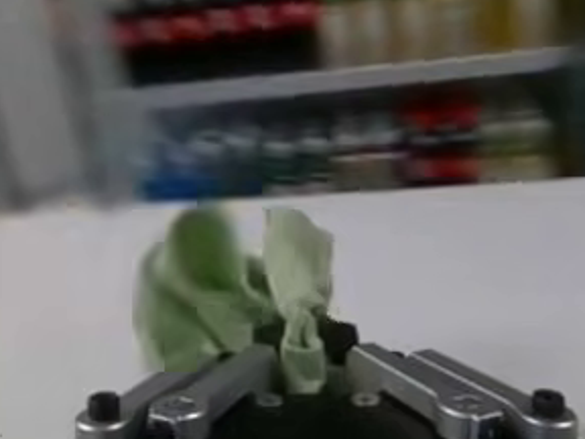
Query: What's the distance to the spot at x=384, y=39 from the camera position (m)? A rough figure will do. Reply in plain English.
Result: Looking through the camera, the spot at x=384, y=39 is about 1.29 meters away.
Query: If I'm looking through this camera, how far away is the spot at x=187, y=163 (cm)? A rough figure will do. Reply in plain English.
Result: The spot at x=187, y=163 sits 142 centimeters from the camera.
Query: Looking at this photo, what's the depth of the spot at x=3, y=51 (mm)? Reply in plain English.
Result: The spot at x=3, y=51 has a depth from the camera of 1976 millimeters.
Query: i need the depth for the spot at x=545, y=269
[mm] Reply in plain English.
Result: The distance between the lens and the spot at x=545, y=269 is 514 millimeters.
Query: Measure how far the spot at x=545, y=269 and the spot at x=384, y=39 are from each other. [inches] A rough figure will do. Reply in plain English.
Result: A straight line from the spot at x=545, y=269 to the spot at x=384, y=39 would be 34 inches long.
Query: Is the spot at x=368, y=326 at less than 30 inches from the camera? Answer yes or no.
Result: Yes.
